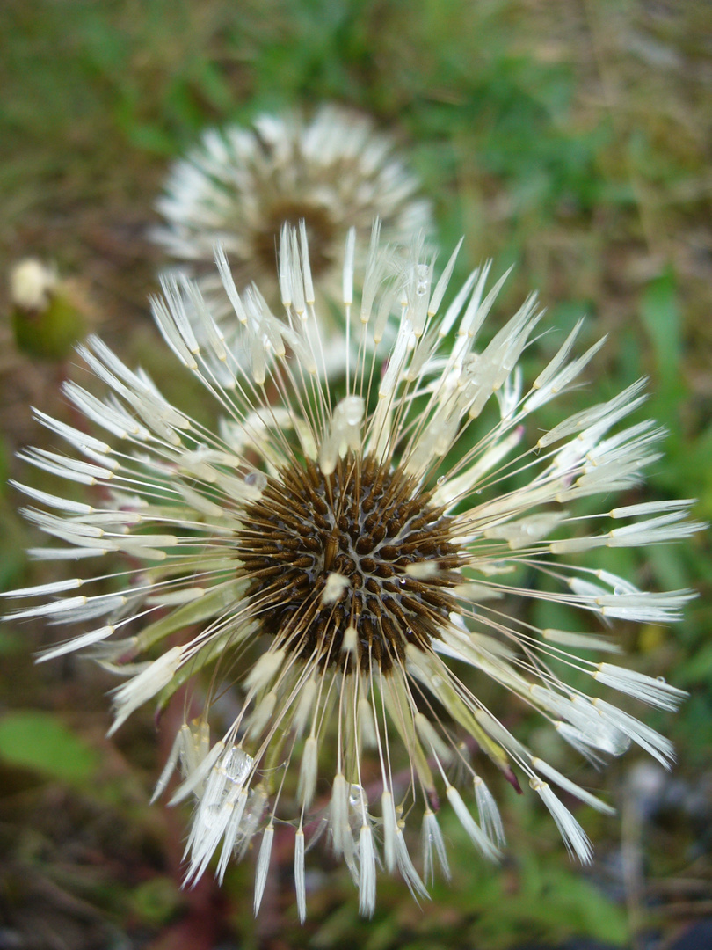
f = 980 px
the brown seed center at [353, 550], width
Use cm. Leave out the unit. 1.5
Using depth, how far is the blurred dandelion seed head at [287, 192] from the brown seed center at [353, 550] in cm? Leave out the unit. 5.3
